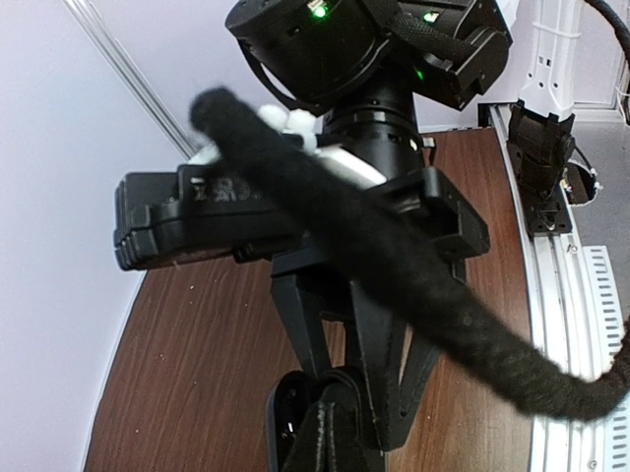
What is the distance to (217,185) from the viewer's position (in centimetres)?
8.1

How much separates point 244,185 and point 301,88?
7.9 centimetres

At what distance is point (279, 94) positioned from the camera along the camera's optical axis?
164 millimetres

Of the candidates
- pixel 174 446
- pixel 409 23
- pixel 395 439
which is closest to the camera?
pixel 395 439

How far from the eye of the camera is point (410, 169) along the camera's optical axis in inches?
5.76

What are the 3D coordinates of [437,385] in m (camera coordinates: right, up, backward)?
(0.132, -0.162, -0.346)

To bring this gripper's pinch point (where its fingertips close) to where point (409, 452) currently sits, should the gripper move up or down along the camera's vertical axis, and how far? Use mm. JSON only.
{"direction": "down", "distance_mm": 178}

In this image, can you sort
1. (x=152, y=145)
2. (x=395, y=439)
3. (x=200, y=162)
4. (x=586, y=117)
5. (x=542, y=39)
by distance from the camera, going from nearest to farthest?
(x=200, y=162) → (x=395, y=439) → (x=542, y=39) → (x=586, y=117) → (x=152, y=145)

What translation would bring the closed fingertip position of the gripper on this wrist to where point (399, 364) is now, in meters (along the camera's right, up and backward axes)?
(0.026, 0.010, -0.021)

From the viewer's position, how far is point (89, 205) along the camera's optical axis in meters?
0.551

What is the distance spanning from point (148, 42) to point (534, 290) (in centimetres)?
83.3

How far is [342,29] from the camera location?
0.392 ft

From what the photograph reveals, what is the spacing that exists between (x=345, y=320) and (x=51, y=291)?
0.599m

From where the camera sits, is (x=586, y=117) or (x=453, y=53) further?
(x=586, y=117)

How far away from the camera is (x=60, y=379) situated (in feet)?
1.479

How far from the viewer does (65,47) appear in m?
0.456

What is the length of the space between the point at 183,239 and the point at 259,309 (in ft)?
1.431

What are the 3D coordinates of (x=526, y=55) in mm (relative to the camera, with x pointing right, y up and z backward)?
(366, 344, -454)

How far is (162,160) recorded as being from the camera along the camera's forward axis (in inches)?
29.10

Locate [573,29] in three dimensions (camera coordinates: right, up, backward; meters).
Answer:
(0.258, 0.224, -0.225)

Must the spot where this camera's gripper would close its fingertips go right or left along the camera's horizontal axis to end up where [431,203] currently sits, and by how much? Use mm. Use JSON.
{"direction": "right", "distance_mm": 36}

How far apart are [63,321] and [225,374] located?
0.348 meters

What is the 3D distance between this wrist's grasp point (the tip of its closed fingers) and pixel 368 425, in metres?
0.028

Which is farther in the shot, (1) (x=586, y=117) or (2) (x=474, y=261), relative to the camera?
(1) (x=586, y=117)

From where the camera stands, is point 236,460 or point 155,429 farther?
point 155,429

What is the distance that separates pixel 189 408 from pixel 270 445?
41.0 cm

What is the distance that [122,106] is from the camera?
614 millimetres
